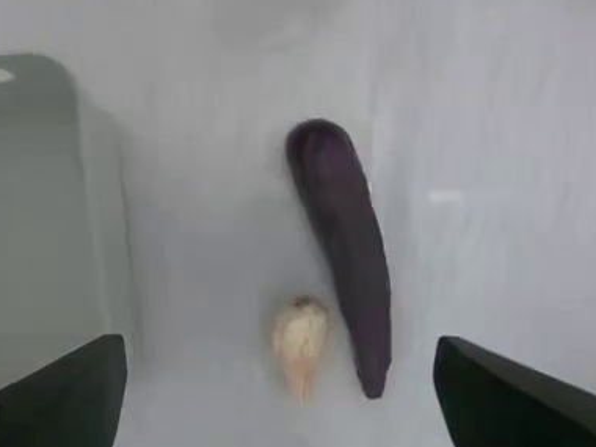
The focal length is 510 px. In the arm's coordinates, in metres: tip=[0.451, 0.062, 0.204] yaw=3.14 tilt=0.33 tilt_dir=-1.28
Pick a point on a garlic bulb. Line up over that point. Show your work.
Garlic bulb: at (301, 345)
Where the gripper would land: (286, 281)
Offset right in the picture ≈ 0.009 m
Offset up in the picture ≈ -0.034 m
Picture right, in the arm's axes = (cos(yaw), sin(yaw)) = (cos(3.14), sin(3.14)) = (-1.000, 0.002)
Picture up, in the arm's axes = (-sin(yaw), cos(yaw)) = (-0.002, -1.000)
Move = offset right · picture right + offset up · picture up = 0.009 · (-1.000, 0.002) + (-0.034) · (-0.002, -1.000) = (-0.009, 0.034) m
New position = tip + move = (0.451, 0.062) + (-0.009, 0.034) = (0.442, 0.096) m
Distance to move = √((-0.009)² + 0.034²) = 0.035 m
Lined up to begin with (within 0.02 m)? 0.035 ≥ 0.02, so no
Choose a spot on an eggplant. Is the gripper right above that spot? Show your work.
Eggplant: at (345, 248)
Where the gripper would land: (286, 281)
Offset right in the picture ≈ 0.032 m
Offset up in the picture ≈ 0.020 m
Picture right, in the arm's axes = (cos(yaw), sin(yaw)) = (cos(3.14), sin(3.14)) = (-1.000, 0.002)
Picture up, in the arm's axes = (-sin(yaw), cos(yaw)) = (-0.002, -1.000)
Move = offset right · picture right + offset up · picture up = 0.032 · (-1.000, 0.002) + 0.020 · (-0.002, -1.000) = (-0.032, -0.020) m
New position = tip + move = (0.451, 0.062) + (-0.032, -0.020) = (0.419, 0.042) m
Distance to move = √((-0.032)² + (-0.020)²) = 0.038 m
Lined up (within 0.02 m)? 0.038 ≥ 0.02, so no
